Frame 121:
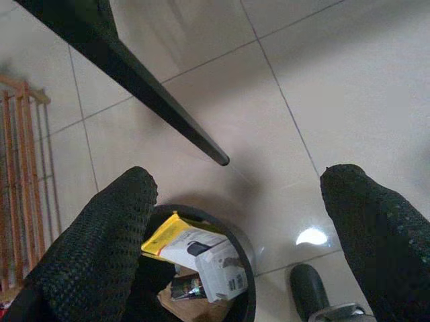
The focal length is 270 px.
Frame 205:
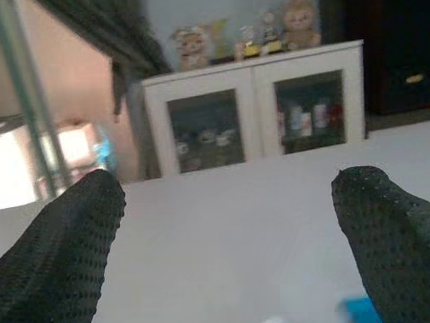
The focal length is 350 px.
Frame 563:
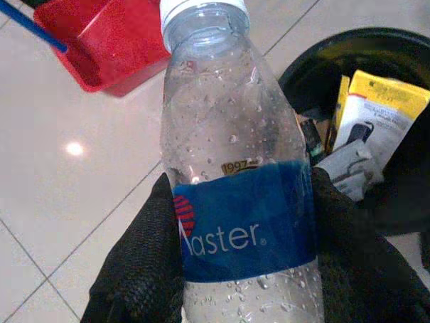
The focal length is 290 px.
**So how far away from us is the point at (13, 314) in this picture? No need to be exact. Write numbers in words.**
sixty-five centimetres

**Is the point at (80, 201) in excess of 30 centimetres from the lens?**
yes

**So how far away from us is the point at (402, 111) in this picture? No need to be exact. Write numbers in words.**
thirty-nine centimetres

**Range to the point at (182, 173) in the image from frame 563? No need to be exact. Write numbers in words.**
eight centimetres

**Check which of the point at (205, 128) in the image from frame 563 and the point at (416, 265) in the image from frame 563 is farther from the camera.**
the point at (416, 265) in the image from frame 563

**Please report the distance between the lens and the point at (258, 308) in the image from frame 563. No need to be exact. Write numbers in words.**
seven centimetres

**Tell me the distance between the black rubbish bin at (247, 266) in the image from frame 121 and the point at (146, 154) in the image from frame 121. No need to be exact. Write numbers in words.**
forty centimetres

